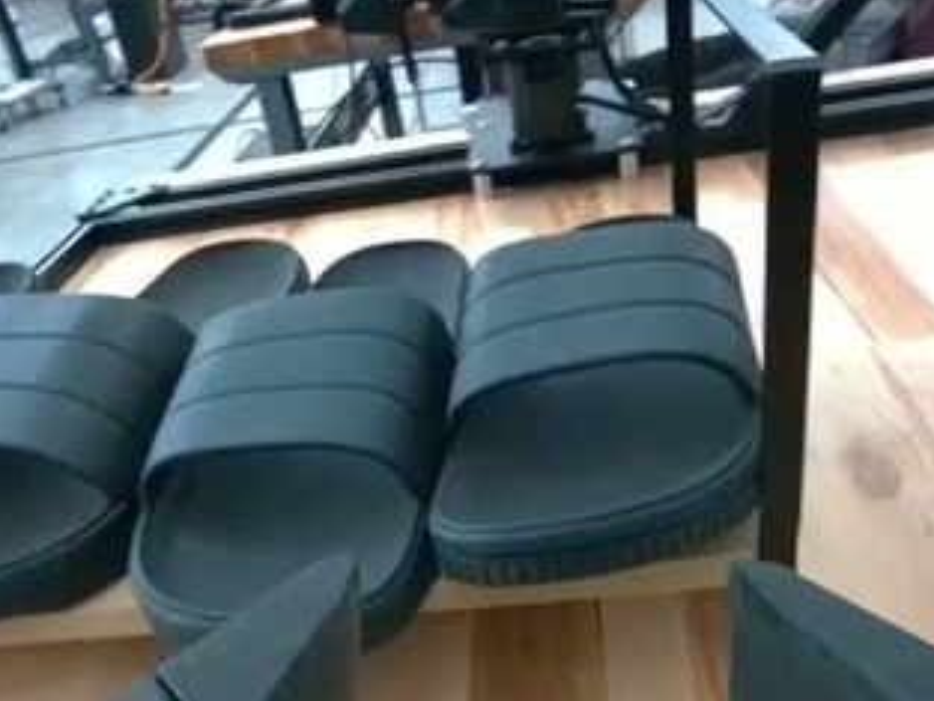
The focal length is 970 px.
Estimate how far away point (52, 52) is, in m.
5.35
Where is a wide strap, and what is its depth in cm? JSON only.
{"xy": [323, 365], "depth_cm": 29.5}
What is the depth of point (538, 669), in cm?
31.8
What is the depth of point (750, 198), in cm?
63.6
